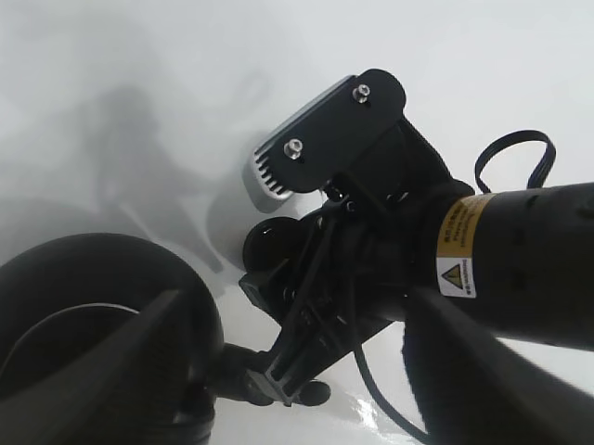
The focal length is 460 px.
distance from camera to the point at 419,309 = 109 millimeters
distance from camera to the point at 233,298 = 313 millimeters
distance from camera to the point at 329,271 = 195 millimeters
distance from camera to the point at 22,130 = 275 millimeters
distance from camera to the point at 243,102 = 327 millimeters
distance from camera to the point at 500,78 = 418 millimeters
